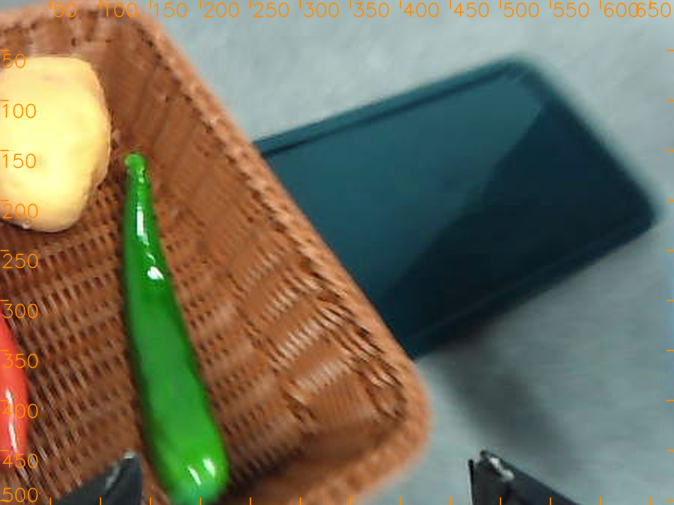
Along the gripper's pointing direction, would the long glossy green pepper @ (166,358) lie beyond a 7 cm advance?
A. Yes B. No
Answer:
A. Yes
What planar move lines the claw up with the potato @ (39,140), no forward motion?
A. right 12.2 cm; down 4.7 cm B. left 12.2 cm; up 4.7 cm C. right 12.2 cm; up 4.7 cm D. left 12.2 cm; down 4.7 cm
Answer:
B. left 12.2 cm; up 4.7 cm
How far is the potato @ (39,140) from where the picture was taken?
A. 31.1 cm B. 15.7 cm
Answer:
A. 31.1 cm
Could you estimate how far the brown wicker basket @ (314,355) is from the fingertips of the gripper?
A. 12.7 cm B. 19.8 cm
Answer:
B. 19.8 cm
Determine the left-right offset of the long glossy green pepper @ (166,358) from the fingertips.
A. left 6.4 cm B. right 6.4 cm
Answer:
A. left 6.4 cm
